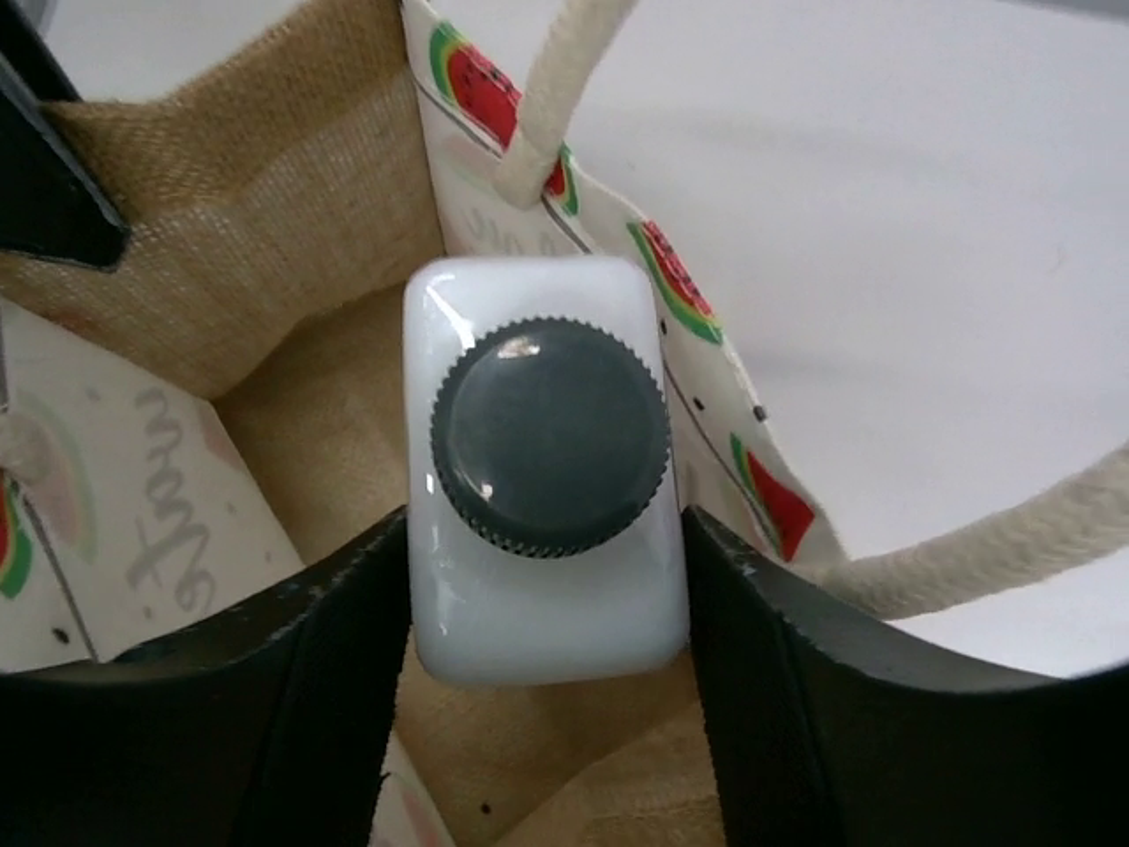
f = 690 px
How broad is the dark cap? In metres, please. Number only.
0.035
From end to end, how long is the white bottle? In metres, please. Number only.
0.074
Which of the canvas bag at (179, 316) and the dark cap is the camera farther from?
canvas bag
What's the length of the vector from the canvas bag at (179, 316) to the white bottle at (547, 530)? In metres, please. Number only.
0.144
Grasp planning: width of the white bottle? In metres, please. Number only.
0.044
